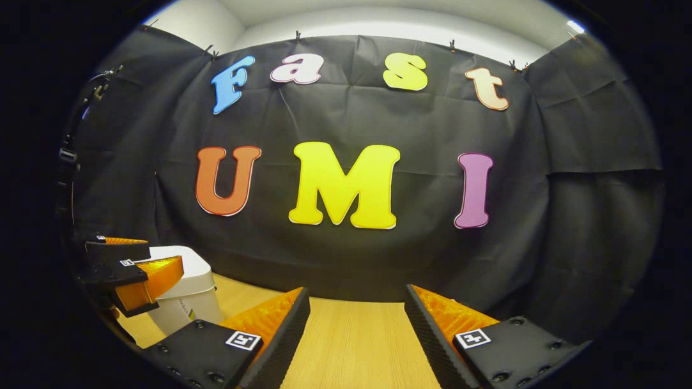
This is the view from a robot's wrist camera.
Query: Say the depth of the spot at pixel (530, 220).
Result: roughly 0.596 m
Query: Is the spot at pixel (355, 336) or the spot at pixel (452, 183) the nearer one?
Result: the spot at pixel (355, 336)
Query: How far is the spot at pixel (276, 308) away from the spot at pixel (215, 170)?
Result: roughly 0.819 m
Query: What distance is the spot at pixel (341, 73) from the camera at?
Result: roughly 0.731 m
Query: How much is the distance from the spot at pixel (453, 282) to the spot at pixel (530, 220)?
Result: roughly 0.449 m
